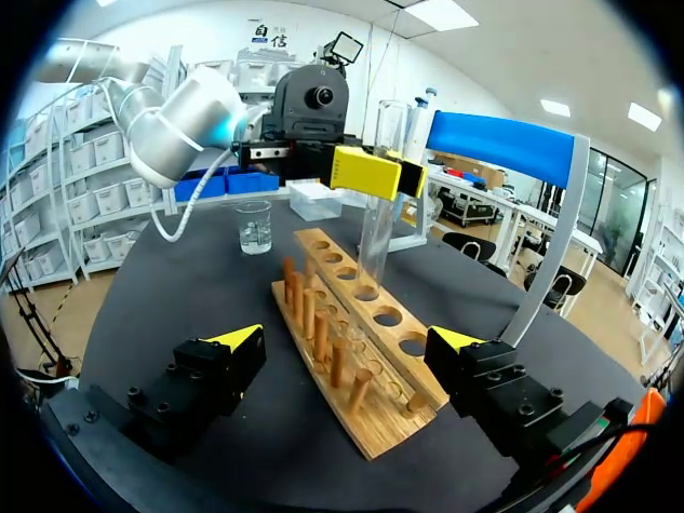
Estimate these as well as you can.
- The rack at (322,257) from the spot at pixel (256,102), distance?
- ~200.5 cm.
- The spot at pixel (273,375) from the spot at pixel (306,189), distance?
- ~45.6 cm.
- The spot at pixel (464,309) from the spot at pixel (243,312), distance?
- ~30.0 cm.
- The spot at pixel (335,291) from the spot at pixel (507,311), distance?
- ~28.5 cm.
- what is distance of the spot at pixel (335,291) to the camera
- ~18.9 cm.
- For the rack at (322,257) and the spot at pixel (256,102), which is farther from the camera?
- The spot at pixel (256,102).
